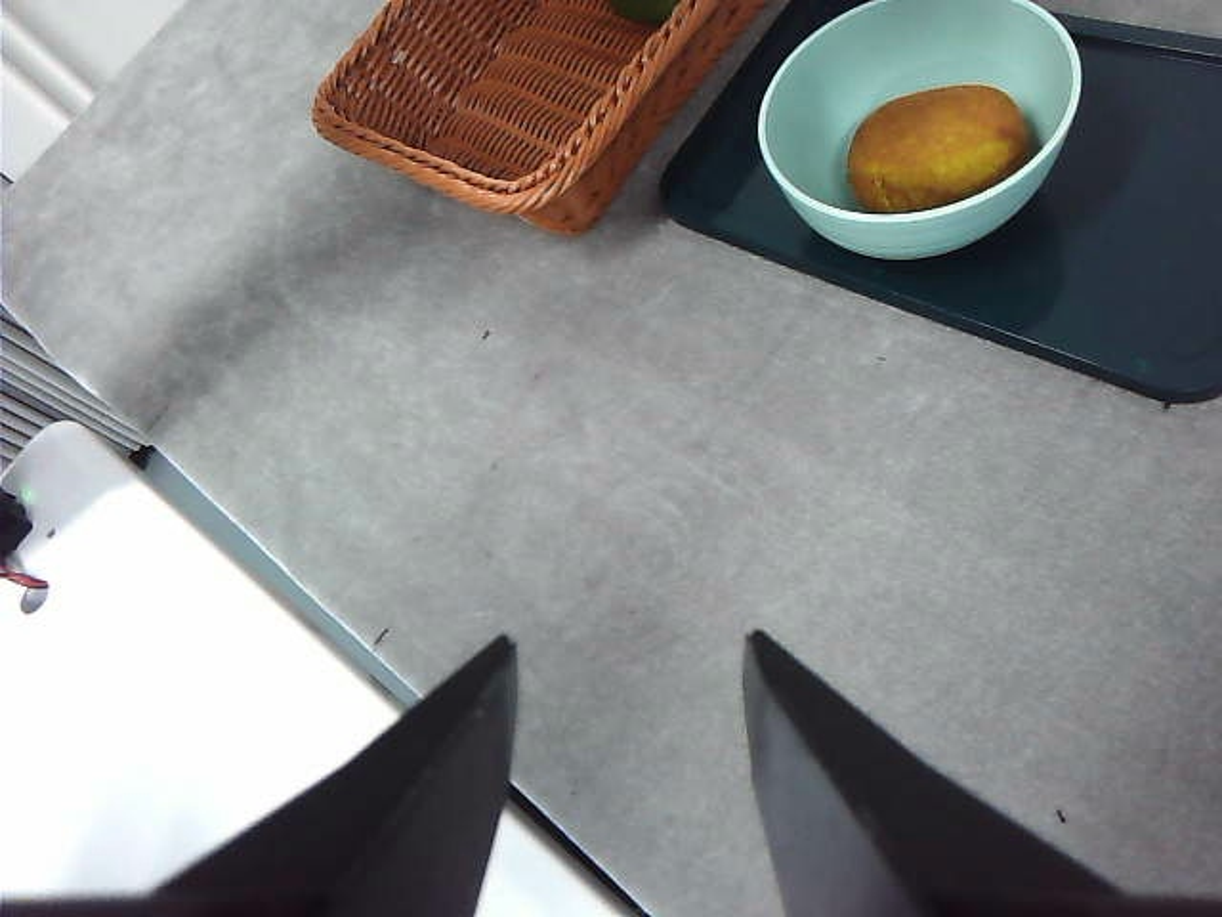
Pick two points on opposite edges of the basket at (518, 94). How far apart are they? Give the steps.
Actual size ≈ 19.5 cm
Opposite edges: (312, 116), (673, 116)
Apparent size = 673 - 312 = 361 px
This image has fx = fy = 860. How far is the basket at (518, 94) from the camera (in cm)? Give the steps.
Distance from the camera = focal length * actual size / apparent size = 860 * 19.5 / 361 = 46.5 cm
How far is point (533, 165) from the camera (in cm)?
47.3
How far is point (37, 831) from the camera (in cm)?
40.6
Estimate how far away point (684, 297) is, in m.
0.411
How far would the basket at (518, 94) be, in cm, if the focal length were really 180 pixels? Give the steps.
Distance from the camera = focal length * actual size / apparent size = 180 * 19.5 / 361 = 9.7 cm
